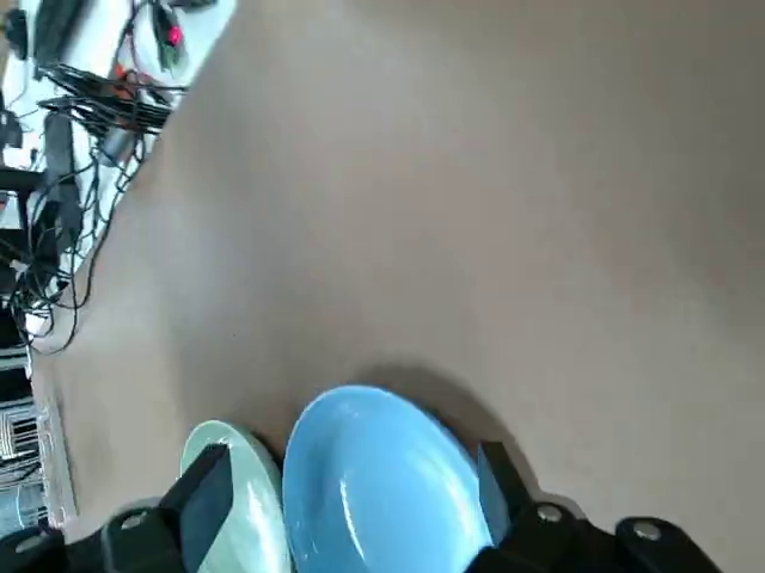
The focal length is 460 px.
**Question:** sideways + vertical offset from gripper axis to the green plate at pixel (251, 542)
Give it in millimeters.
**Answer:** left: 109mm and down: 197mm

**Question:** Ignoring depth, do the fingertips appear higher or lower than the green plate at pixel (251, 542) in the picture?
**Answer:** higher

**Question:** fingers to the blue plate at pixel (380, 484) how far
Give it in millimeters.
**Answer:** 176mm

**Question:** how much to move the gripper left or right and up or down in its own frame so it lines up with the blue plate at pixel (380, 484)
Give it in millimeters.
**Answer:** right: 6mm and down: 96mm

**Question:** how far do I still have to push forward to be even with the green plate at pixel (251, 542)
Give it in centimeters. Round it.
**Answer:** 23cm

